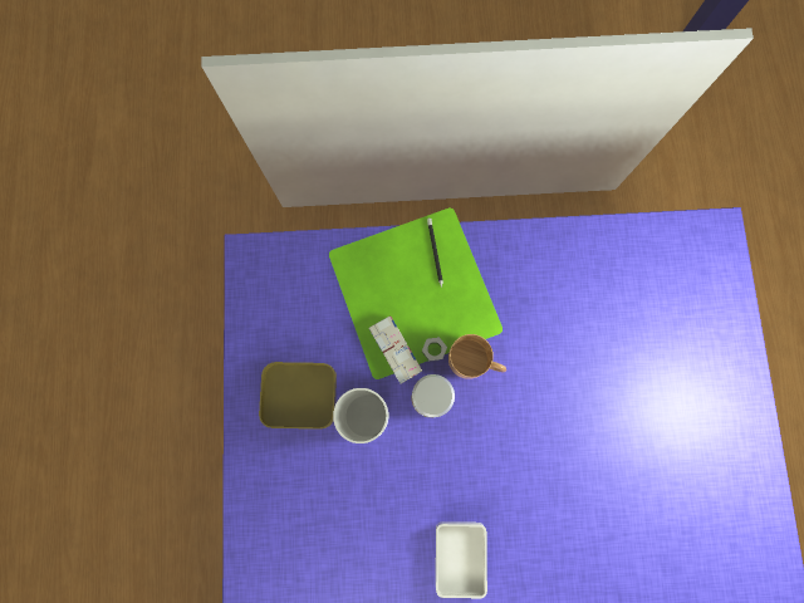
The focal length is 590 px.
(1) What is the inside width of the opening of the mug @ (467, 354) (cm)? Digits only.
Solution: 7
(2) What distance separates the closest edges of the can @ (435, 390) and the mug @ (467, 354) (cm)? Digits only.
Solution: 3
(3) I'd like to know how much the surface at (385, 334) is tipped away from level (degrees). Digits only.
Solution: 0
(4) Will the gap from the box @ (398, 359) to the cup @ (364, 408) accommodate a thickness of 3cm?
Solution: yes
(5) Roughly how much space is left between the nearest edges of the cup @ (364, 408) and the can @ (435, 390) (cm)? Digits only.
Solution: 4
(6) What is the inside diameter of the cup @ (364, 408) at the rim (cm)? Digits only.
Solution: 8
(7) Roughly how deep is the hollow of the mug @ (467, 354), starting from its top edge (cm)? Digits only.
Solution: 6
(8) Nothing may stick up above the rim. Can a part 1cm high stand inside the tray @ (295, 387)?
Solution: yes
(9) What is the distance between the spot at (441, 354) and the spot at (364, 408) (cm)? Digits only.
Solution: 16
